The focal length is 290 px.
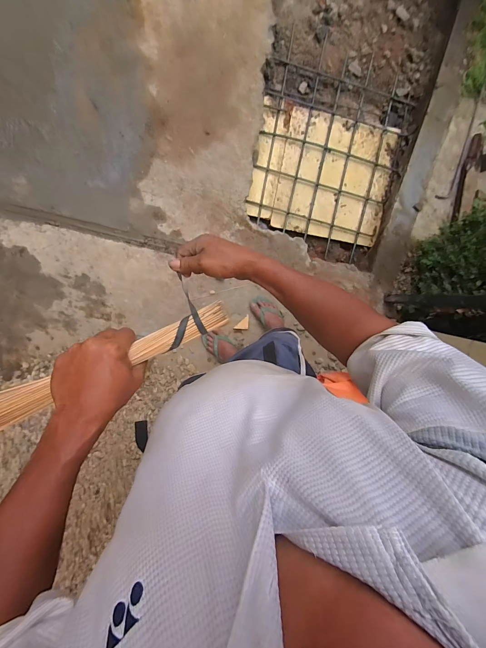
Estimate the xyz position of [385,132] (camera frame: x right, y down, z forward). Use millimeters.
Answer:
(709, -953, 1458)

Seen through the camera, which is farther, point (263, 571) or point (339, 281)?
point (339, 281)

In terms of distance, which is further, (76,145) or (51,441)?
(76,145)

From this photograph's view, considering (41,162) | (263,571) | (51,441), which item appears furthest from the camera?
(41,162)

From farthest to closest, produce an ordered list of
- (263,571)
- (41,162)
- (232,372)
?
(41,162), (232,372), (263,571)

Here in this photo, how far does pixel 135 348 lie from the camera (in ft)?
1.21

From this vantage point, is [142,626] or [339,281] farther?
[339,281]

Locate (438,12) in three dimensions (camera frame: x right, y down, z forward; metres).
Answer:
(0.934, -1.481, 1.396)

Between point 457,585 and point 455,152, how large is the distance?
178.8cm

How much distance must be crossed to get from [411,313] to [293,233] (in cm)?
68.8

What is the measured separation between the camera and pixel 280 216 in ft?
4.95

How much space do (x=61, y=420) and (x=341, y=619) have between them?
1.011ft

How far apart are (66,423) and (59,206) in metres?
1.35

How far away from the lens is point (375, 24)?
1.43 m

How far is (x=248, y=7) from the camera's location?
1.29 metres

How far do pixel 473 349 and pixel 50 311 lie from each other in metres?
1.62

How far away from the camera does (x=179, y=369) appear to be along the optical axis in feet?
4.51

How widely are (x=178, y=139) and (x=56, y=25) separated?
0.69 m

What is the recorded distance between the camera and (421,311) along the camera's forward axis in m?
1.31

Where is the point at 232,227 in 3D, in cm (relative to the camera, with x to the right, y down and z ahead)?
(-5.0, -45.4, 137.7)

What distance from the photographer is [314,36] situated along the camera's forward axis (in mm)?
1433

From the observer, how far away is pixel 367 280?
4.633 ft

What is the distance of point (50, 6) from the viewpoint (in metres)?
1.26
